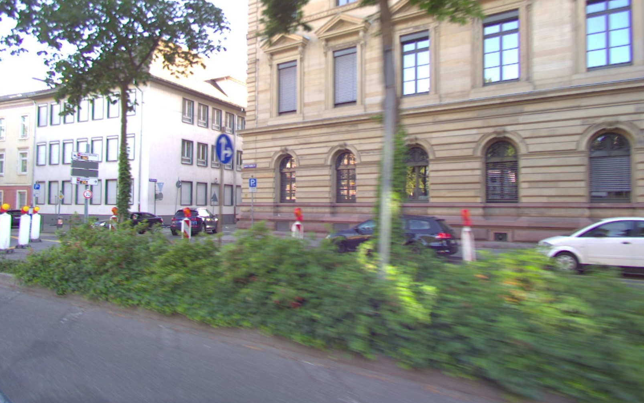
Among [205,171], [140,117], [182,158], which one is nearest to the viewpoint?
[140,117]

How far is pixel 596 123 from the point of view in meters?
14.3

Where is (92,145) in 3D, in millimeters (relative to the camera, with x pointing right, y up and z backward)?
(-19316, 4538, -32745)

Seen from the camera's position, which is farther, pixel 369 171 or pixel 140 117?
pixel 140 117

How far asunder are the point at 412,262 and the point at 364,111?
27.5 ft

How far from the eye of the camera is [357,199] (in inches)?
739

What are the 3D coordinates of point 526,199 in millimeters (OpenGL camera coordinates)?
(7665, 94, -15351)

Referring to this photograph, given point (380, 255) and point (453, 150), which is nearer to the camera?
point (380, 255)

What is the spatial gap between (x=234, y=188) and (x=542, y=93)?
2987cm

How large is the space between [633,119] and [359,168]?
1004cm

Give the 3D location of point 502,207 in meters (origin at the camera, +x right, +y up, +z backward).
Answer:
(7.04, -0.22, -15.97)

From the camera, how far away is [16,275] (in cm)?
708

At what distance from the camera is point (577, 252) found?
10831 millimetres

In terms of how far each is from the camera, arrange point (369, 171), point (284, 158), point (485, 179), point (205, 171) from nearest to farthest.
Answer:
point (485, 179)
point (369, 171)
point (284, 158)
point (205, 171)

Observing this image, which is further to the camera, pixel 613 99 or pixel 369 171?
pixel 369 171

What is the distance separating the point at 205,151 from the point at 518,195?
1086 inches

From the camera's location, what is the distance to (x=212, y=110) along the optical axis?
121ft

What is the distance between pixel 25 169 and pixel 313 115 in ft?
102

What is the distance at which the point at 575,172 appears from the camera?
14.6 m

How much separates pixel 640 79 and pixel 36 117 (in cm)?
4304

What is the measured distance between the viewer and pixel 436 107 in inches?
658

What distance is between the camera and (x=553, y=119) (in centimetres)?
1487

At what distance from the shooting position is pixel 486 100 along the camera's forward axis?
15781mm
